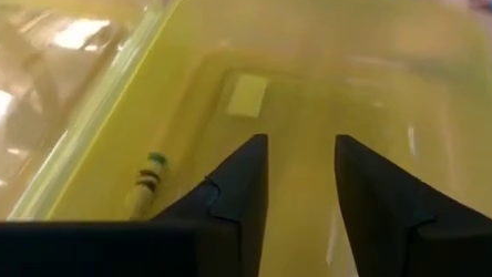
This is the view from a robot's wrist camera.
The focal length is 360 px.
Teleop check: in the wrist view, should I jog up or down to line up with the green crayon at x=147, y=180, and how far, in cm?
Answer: Down 2.6 centimeters.
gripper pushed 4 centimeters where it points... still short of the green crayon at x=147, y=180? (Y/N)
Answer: N.
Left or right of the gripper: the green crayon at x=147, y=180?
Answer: Left.
